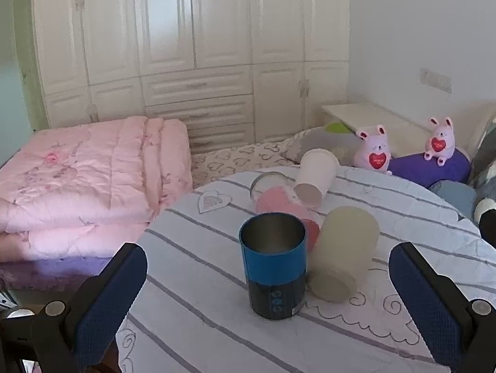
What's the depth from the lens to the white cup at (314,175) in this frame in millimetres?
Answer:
470 mm
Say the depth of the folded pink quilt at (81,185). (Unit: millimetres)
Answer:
828 mm
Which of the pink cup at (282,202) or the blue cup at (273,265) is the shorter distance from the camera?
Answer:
the blue cup
